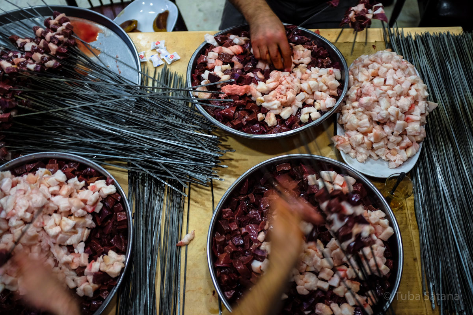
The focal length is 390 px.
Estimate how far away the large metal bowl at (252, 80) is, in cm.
94.9
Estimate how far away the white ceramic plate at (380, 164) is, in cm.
88.1
